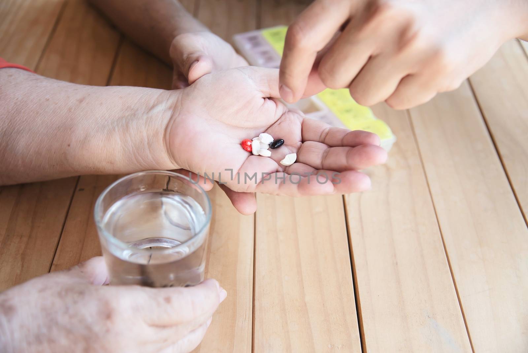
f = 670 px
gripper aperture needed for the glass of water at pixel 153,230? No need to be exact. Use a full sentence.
To fit around the glass of water at pixel 153,230, the fingers should spread 8 cm.
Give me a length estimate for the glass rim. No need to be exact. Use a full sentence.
Lengthwise, the glass rim comes in at around 7 cm.
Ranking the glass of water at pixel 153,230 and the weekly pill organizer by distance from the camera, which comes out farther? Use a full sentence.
Seen from the camera, of the glass of water at pixel 153,230 and the weekly pill organizer the further one is the weekly pill organizer.
